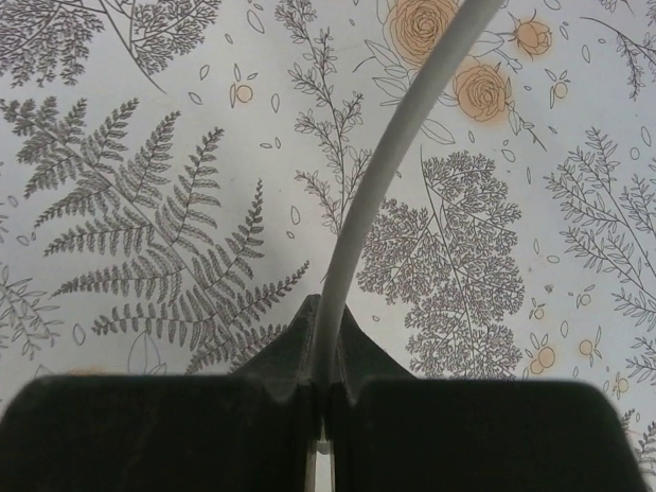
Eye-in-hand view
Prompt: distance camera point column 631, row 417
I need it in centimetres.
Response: 23.1 cm

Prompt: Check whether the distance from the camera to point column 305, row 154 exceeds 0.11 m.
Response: yes

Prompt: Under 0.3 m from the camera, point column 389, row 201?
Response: yes

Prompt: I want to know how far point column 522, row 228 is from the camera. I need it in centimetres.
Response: 21.3 cm

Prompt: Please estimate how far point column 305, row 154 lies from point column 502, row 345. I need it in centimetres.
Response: 14.0 cm

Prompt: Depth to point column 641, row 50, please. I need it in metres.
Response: 0.218 m

